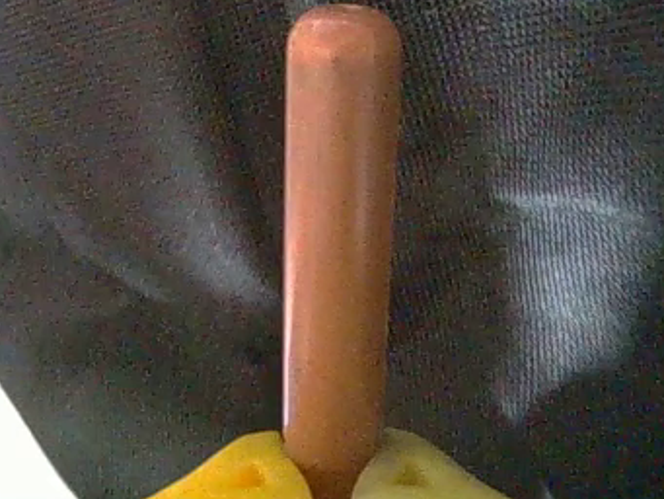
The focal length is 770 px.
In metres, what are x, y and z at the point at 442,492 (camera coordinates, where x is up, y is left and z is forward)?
(-0.024, -0.011, 0.079)

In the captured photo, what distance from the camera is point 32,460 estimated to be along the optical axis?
18.42 inches

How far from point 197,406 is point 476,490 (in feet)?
0.33

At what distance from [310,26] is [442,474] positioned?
0.158 ft

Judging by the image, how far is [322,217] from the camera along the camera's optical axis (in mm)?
71

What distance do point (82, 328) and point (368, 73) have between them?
0.473 ft

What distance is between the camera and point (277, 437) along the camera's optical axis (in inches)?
3.56

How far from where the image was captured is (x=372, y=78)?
0.07 meters

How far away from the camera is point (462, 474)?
82 mm

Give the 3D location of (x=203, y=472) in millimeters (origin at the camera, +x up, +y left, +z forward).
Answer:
(-23, 14, 82)

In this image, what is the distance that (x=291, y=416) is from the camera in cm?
8.3

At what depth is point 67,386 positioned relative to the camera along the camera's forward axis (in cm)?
19.6

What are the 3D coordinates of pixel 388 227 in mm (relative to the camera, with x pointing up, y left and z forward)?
(2, -5, 74)

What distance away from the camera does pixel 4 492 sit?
1.703 ft

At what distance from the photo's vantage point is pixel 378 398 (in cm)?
8.2
